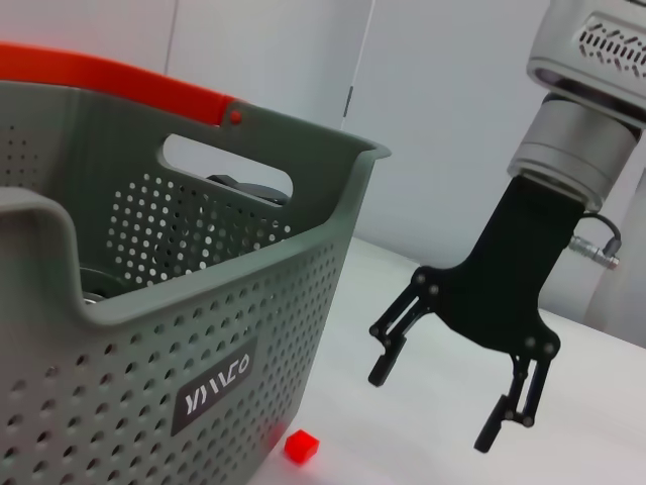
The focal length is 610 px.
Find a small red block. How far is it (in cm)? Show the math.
Location: (301, 445)
Endpoints: (290, 457), (311, 435)
Size in pixels = √((311 - 290)² + (457 - 435)²) = 30 px
Physical size ≈ 1.8 cm
Distance = focal length · physical size / size in pixels = 610 · 1.8 / 30 = 36.6 cm
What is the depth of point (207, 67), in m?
0.602
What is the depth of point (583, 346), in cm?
70.1
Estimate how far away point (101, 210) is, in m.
0.479
